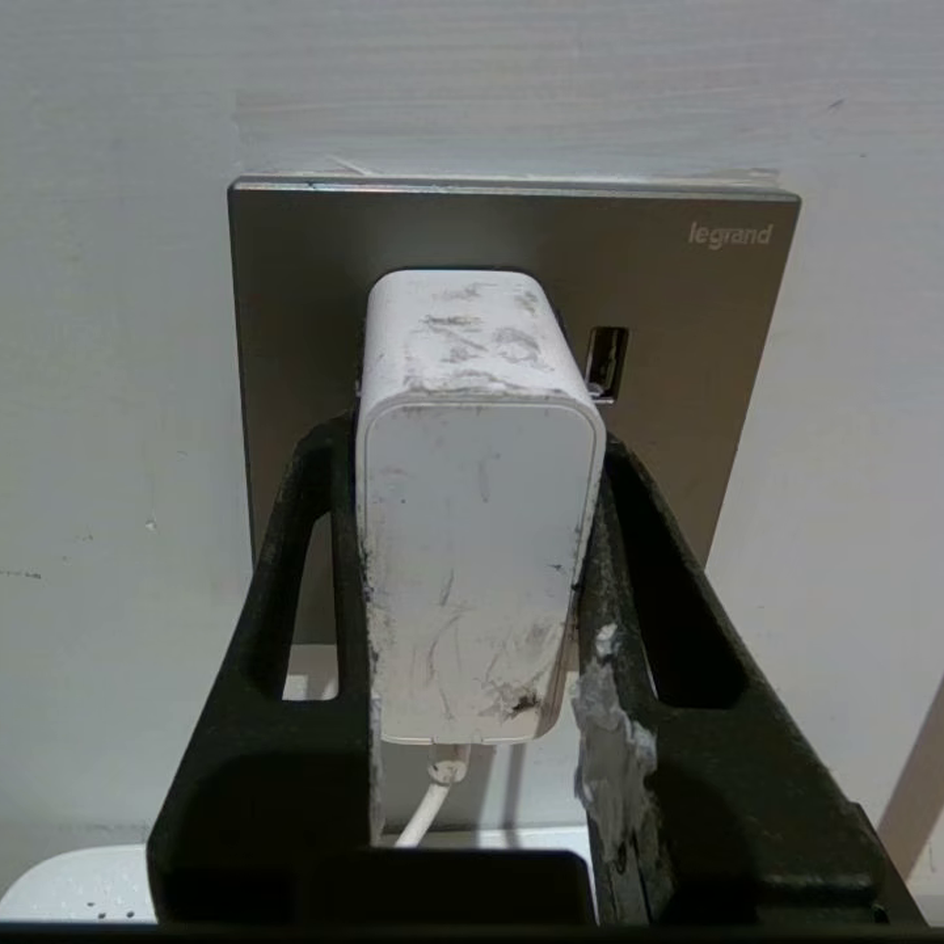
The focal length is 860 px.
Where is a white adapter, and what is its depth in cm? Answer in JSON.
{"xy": [477, 523], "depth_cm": 10.8}
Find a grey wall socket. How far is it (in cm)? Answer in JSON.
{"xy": [700, 341], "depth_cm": 14.2}
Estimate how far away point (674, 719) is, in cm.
7.9
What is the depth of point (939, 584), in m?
0.175
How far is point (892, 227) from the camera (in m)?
0.140
